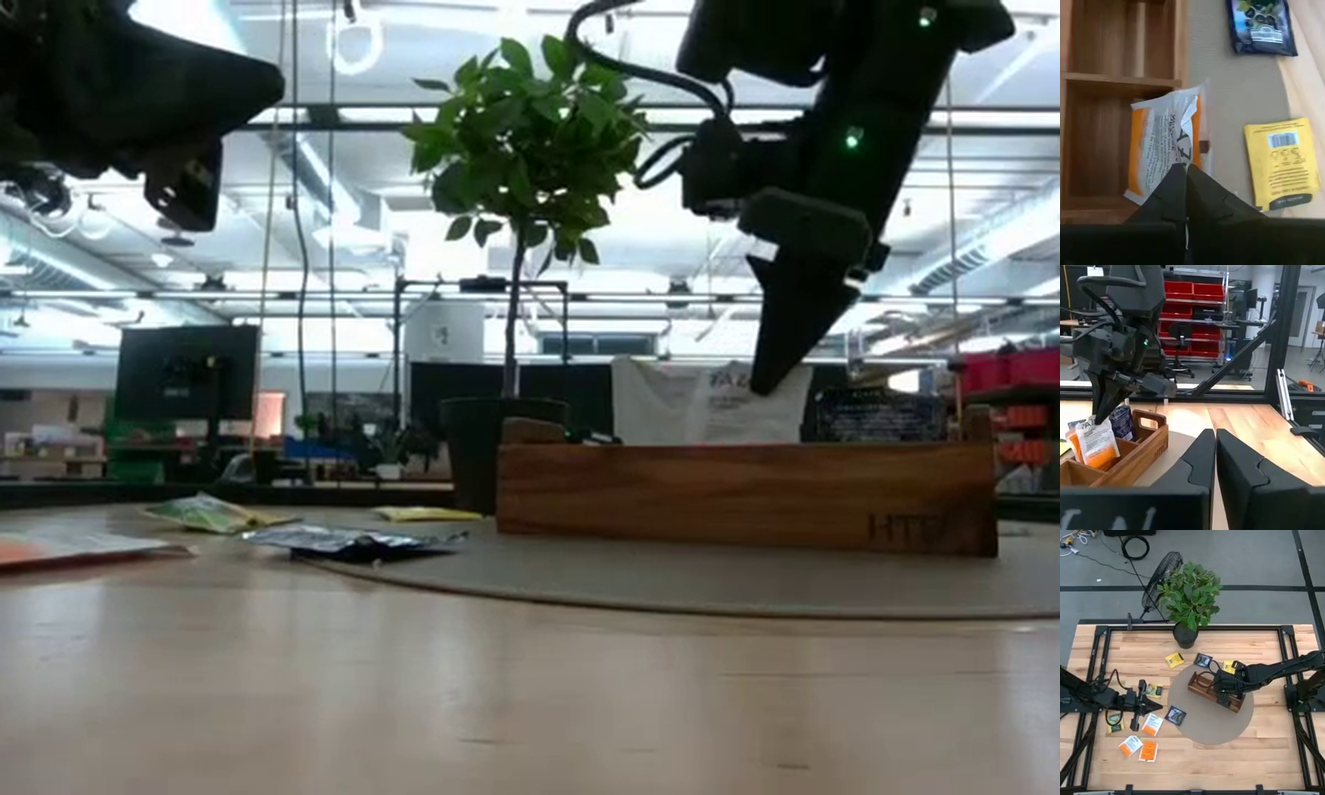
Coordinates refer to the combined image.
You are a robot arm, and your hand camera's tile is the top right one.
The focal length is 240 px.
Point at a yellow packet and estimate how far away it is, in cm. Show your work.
Position in the image: (1280, 162)
Edge pixels: (1277, 122), (1289, 206)
Apparent span = √((1289 - 1277)² + (206 - 122)²) = 85 px
Physical span ≈ 7.4 cm
Distance from the camera = focal length × physical span / apparent span = 240 × 7.4 / 85 = 20.9 cm
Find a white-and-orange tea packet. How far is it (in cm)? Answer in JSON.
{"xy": [1163, 144], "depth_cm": 12.9}
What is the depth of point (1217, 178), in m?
0.20
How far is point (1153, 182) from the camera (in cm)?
13.3
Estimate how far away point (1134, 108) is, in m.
0.16
